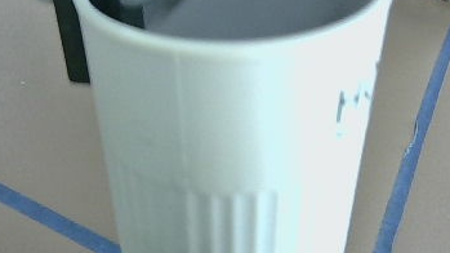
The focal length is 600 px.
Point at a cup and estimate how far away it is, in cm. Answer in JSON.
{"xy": [235, 102], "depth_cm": 13.4}
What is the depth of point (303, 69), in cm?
13.3
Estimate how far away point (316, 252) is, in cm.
17.3
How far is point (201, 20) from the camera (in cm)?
19.3
